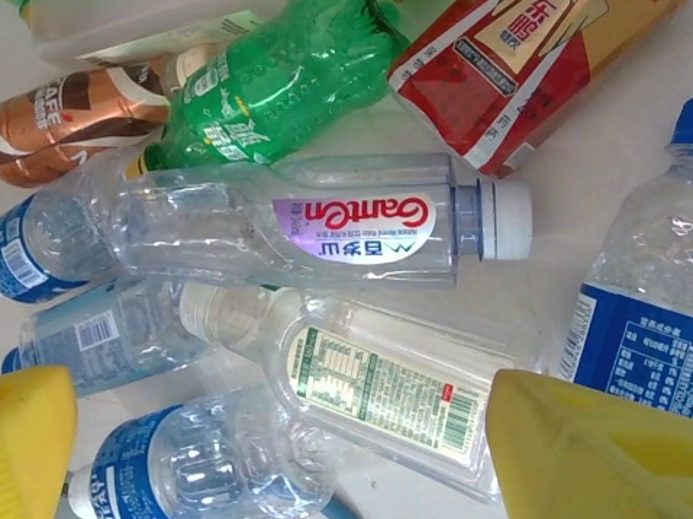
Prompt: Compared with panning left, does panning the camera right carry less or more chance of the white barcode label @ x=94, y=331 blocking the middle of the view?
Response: Less

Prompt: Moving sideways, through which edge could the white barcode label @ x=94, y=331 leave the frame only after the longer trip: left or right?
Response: Right

